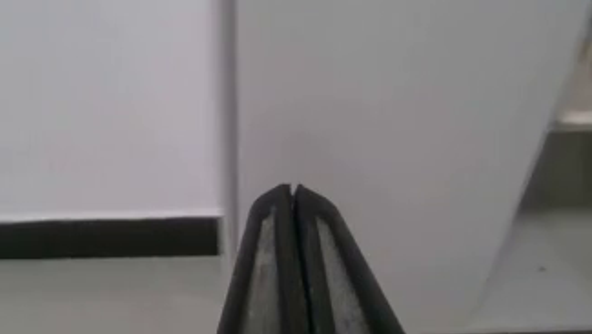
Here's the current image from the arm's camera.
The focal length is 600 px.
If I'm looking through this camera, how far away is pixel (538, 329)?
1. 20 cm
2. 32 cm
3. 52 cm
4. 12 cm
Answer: 3
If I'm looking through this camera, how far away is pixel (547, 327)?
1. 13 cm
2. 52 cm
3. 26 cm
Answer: 2
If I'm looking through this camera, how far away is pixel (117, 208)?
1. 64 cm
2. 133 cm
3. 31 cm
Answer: 1
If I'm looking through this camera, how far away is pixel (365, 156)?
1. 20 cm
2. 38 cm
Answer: 2
